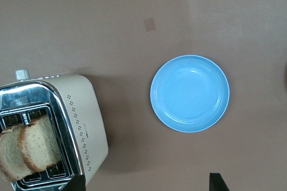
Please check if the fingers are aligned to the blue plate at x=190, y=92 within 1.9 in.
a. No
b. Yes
a. No

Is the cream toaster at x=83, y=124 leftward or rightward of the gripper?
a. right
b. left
b. left

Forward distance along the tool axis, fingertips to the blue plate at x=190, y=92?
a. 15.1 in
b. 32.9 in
a. 15.1 in

